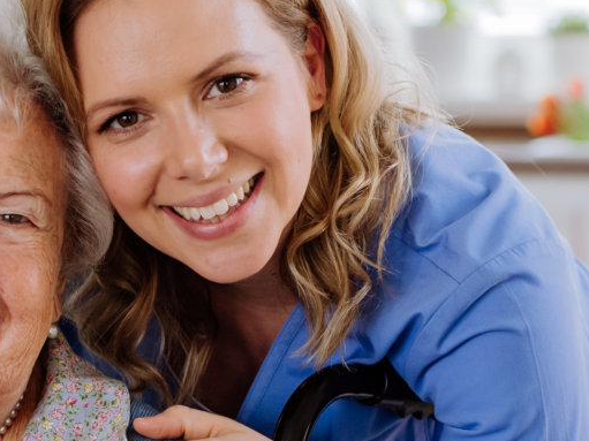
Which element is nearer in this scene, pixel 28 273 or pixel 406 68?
pixel 28 273

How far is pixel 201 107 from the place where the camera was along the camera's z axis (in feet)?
4.26

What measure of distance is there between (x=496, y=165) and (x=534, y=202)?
5 centimetres

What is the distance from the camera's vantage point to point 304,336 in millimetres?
1451

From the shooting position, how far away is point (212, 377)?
62.3 inches

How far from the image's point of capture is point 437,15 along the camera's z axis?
4434 millimetres

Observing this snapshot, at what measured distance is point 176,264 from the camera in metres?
1.54

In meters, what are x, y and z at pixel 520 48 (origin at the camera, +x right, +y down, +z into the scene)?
(0.59, -0.45, 4.46)

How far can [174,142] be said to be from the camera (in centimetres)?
127

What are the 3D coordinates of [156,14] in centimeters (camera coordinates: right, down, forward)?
(-10, -16, 127)

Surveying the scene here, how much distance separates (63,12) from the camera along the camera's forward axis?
1321 millimetres

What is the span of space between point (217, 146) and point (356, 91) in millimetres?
193

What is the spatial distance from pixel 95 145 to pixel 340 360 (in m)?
0.29

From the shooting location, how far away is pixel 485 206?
1418 millimetres

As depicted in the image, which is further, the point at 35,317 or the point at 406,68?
the point at 406,68

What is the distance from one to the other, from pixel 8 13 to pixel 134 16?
0.39 feet

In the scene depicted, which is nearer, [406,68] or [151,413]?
[151,413]

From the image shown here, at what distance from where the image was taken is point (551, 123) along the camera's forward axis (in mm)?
4105

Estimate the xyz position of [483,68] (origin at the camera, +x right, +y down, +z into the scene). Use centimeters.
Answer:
(49, -40, 448)

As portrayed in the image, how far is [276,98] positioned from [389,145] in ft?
0.61

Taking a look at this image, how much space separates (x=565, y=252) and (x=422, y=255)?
0.12 metres
